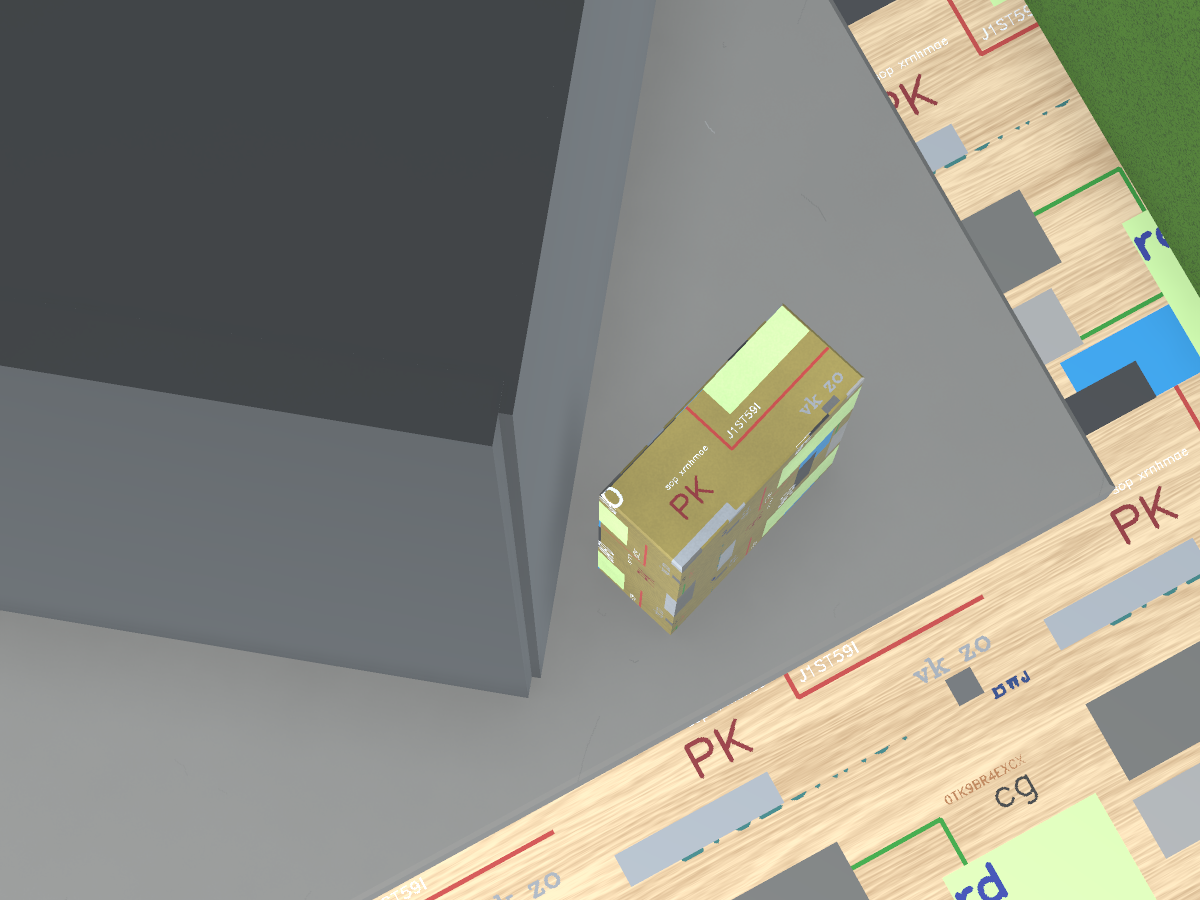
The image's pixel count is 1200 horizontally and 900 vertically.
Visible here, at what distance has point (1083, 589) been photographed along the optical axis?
6.741 ft

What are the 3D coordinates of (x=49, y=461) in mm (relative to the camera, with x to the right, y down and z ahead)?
(-154, 3, 1010)

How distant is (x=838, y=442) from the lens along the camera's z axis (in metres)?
1.37

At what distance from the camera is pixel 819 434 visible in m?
1.28

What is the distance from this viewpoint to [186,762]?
4.599 feet

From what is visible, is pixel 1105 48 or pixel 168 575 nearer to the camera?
pixel 168 575

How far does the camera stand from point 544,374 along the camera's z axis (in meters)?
1.01

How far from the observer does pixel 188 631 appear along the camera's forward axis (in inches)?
54.14

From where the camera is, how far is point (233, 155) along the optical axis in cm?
88.2

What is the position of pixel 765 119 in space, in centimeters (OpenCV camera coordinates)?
(6.6, -13.3, 144.9)

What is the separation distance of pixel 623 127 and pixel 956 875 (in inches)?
32.02

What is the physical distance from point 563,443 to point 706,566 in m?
0.10

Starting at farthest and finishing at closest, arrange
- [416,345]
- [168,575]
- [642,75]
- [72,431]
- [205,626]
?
[642,75]
[205,626]
[168,575]
[72,431]
[416,345]

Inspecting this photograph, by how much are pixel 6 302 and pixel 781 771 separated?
120.6 cm

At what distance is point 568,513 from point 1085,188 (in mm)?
761

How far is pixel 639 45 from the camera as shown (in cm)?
134.7

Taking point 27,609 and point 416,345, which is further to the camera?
point 27,609
